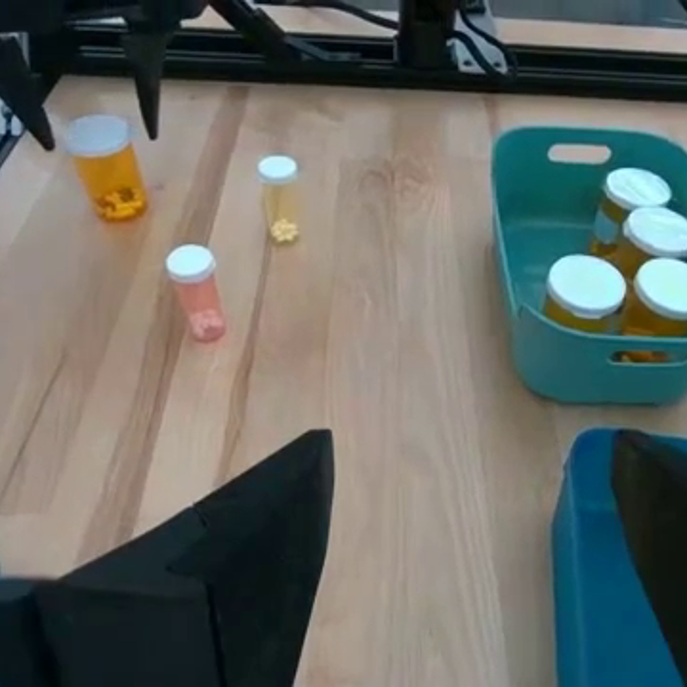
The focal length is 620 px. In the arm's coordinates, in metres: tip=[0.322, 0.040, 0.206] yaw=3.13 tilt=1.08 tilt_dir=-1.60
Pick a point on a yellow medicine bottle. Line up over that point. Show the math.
Yellow medicine bottle: at (634, 187)
Where the gripper would land: below the picture
Offset right in the picture: about 0.147 m
Offset up in the picture: about 0.304 m
Picture right, in the arm's axes = (cos(yaw), sin(yaw)) = (cos(3.13), sin(3.13)) = (-1.000, 0.012)
Picture up, in the arm's axes = (-sin(yaw), cos(yaw)) = (-0.012, -1.000)
Move = offset right * picture right + offset up * picture up = 0.147 * (-1.000, 0.012) + 0.304 * (-0.012, -1.000) = (-0.151, -0.302) m
Target = tip + move = (0.322, 0.040) + (-0.151, -0.302) = (0.171, -0.262) m
Length of the move = sqrt((-0.151)^2 + (-0.302)^2) = 0.338 m
Lined up before moving (within 0.02 m)? 0.338 >= 0.02, so no
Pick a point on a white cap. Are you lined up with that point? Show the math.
White cap: at (672, 287)
Where the gripper would land: below the picture
Offset right in the picture: about 0.149 m
Offset up in the picture: about 0.207 m
Picture right, in the arm's axes = (cos(yaw), sin(yaw)) = (cos(3.13), sin(3.13)) = (-1.000, 0.012)
Picture up, in the arm's axes = (-sin(yaw), cos(yaw)) = (-0.012, -1.000)
Move = offset right * picture right + offset up * picture up = 0.149 * (-1.000, 0.012) + 0.207 * (-0.012, -1.000) = (-0.151, -0.205) m
Target = tip + move = (0.322, 0.040) + (-0.151, -0.205) = (0.171, -0.165) m
Length of the move = sqrt((-0.151)^2 + (-0.205)^2) = 0.255 m
Lined up (within 0.02 m)? 0.255 >= 0.02, so no
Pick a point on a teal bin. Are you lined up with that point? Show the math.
Teal bin: at (546, 189)
Where the gripper would land: below the picture
Offset right in the picture: about 0.101 m
Offset up in the picture: about 0.351 m
Picture right, in the arm's axes = (cos(yaw), sin(yaw)) = (cos(3.13), sin(3.13)) = (-1.000, 0.012)
Picture up, in the arm's axes = (-sin(yaw), cos(yaw)) = (-0.012, -1.000)
Move = offset right * picture right + offset up * picture up = 0.101 * (-1.000, 0.012) + 0.351 * (-0.012, -1.000) = (-0.105, -0.350) m
Target = tip + move = (0.322, 0.040) + (-0.105, -0.350) = (0.217, -0.310) m
Length of the move = sqrt((-0.105)^2 + (-0.350)^2) = 0.365 m
Lined up (within 0.02 m)? 0.365 >= 0.02, so no
